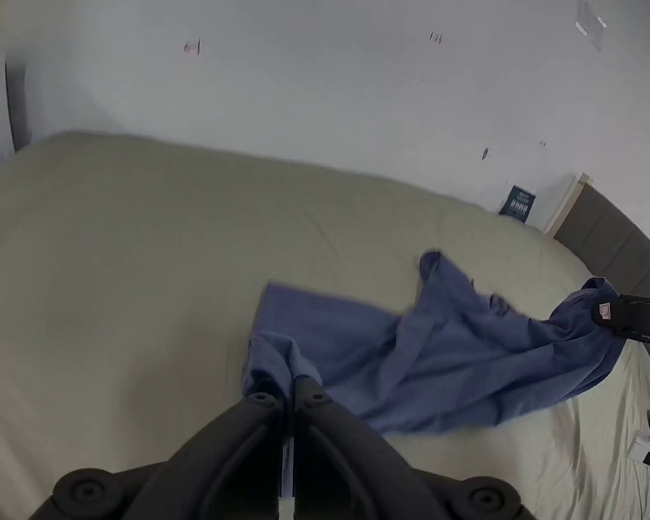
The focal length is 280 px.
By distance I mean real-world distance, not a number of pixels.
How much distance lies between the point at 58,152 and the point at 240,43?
0.531 meters

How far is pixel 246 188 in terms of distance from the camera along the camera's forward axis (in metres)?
0.513

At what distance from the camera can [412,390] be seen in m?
0.249

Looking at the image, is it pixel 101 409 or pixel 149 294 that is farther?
pixel 149 294

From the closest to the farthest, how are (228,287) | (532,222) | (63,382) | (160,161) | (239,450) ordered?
(239,450)
(63,382)
(228,287)
(160,161)
(532,222)

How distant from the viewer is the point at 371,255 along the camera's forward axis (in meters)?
0.452

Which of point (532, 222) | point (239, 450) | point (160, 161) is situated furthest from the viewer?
point (532, 222)

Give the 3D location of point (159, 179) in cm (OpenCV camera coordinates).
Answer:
(-30.7, -15.3, 45.5)

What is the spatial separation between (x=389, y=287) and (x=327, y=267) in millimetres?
96

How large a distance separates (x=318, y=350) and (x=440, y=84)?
2.712 ft

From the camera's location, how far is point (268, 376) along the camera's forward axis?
109mm

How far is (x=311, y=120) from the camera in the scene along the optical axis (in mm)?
731

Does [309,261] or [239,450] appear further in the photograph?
[309,261]

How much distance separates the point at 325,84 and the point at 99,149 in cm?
60.2

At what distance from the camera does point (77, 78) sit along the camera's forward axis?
49.4cm

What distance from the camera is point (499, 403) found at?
0.863 ft

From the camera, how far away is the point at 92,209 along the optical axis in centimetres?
33.4

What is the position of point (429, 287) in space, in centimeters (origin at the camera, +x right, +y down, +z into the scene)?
(15.5, 4.1, 40.2)

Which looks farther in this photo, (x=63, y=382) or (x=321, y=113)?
(x=321, y=113)

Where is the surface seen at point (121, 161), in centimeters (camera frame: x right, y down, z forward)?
(-42.7, -21.5, 47.3)

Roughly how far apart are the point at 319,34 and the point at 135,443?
859 millimetres

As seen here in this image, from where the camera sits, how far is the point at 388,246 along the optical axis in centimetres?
49.2

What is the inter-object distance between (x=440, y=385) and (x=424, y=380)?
1.9 cm
